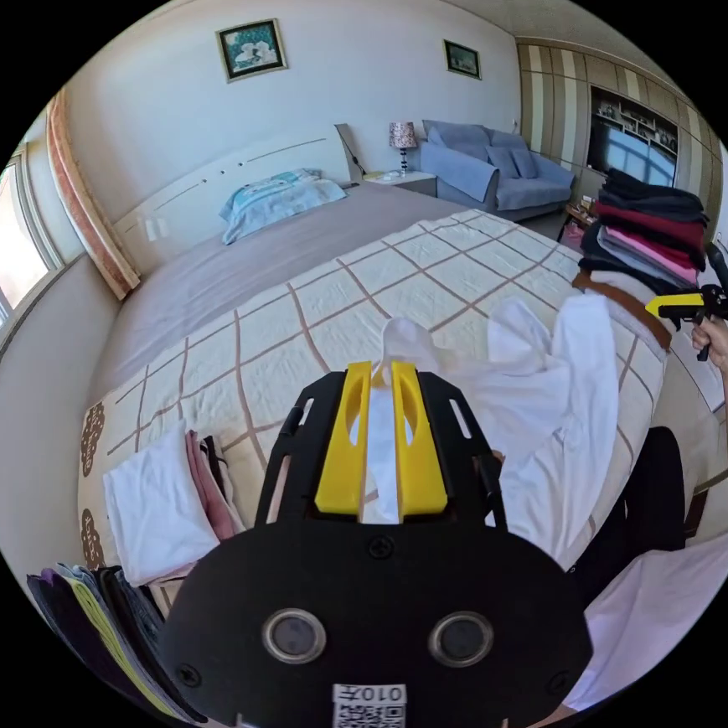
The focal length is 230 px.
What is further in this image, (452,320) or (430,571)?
(452,320)

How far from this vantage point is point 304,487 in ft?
0.214

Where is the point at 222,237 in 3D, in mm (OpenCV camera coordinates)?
(-946, -841, 1272)

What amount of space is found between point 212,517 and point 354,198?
1.588 m

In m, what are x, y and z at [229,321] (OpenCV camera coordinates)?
(-0.417, -0.132, 0.653)

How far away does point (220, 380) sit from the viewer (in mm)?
510

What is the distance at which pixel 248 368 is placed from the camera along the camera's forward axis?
1.701 ft

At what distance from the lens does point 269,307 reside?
651mm

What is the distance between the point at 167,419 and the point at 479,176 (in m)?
2.266

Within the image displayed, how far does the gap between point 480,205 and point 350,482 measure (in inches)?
85.75

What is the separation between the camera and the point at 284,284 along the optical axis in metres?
0.720

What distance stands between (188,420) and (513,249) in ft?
3.601

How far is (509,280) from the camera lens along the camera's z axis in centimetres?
57.1

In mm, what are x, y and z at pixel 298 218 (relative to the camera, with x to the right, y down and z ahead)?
(-380, -837, 1177)

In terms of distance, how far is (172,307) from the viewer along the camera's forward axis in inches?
32.58

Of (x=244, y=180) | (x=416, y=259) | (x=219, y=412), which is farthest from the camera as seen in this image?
(x=244, y=180)

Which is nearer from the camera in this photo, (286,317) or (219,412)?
(219,412)

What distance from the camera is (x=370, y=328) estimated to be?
0.531 m

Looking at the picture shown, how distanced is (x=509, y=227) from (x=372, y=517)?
111.6 cm

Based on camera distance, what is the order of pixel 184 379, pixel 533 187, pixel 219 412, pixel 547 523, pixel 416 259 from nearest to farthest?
pixel 547 523 < pixel 219 412 < pixel 184 379 < pixel 416 259 < pixel 533 187

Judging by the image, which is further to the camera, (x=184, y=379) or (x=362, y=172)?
(x=362, y=172)

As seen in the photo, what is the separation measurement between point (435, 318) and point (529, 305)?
0.873 ft

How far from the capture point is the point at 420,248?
73.3 centimetres
